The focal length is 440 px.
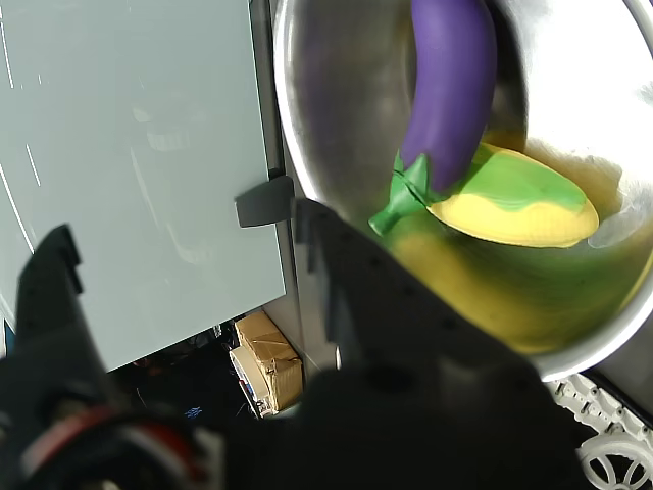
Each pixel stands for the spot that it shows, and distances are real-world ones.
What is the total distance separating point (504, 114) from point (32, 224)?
16.77 inches

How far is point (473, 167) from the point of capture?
0.707 feet

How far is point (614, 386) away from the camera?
214 mm

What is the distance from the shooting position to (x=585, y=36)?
0.158 metres

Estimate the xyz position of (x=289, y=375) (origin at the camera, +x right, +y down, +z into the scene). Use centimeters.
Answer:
(-4.4, 20.9, 70.3)

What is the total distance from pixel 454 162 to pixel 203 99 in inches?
11.82

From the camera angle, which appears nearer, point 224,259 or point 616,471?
point 616,471

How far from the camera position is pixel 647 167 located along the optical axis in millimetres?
156

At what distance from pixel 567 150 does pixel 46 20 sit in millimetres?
420

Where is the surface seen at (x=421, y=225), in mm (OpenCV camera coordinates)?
(64, -14, 261)

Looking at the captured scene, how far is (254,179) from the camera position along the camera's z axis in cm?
49.5

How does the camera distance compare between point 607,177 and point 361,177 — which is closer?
point 607,177

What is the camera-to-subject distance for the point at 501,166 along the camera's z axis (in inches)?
8.11

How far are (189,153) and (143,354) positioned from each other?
0.267 meters

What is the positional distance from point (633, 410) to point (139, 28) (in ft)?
1.657

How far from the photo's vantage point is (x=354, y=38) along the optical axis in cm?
22.6

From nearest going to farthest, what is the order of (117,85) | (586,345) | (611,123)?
(586,345)
(611,123)
(117,85)

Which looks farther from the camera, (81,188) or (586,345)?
(81,188)

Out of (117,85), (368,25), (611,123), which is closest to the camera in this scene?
(611,123)

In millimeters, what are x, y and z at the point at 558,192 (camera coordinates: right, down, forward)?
(113, -26, 178)

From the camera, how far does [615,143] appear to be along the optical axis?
16.9cm

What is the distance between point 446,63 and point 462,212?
0.251ft

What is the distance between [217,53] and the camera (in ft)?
1.312
